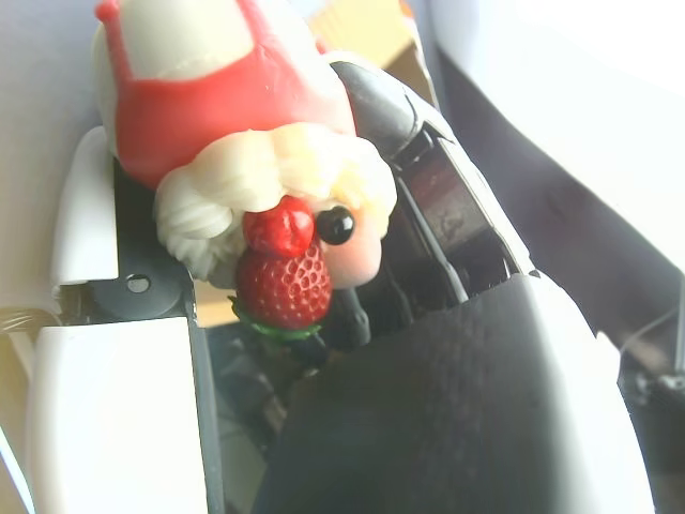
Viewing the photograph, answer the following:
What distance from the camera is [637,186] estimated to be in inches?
15.63

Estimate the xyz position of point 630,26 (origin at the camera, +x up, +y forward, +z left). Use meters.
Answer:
(0.199, 0.276, -0.213)

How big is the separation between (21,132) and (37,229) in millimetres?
107

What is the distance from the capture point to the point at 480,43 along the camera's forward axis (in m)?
0.40

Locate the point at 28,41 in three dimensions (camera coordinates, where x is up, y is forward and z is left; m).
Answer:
(0.146, 0.212, 0.212)

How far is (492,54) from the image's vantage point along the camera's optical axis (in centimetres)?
39.8

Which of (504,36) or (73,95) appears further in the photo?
(504,36)

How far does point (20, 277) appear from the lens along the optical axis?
0.35m

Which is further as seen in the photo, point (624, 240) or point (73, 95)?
point (624, 240)

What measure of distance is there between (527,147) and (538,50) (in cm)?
14.9

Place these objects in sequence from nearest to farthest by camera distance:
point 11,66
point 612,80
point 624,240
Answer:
1. point 11,66
2. point 612,80
3. point 624,240

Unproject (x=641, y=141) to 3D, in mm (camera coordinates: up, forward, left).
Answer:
(134, 354, -280)

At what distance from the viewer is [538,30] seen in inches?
13.08

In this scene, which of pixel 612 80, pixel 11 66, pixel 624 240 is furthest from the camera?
pixel 624 240

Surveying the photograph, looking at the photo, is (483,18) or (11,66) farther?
(483,18)

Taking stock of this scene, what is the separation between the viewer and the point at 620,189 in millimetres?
417

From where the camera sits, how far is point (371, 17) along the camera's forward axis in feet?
0.63

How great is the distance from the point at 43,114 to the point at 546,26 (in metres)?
0.42

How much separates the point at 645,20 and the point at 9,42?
447 millimetres

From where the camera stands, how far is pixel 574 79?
351 mm

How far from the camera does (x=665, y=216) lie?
0.39 meters

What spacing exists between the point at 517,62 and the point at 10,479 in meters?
0.83

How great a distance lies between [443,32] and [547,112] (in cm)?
16.0
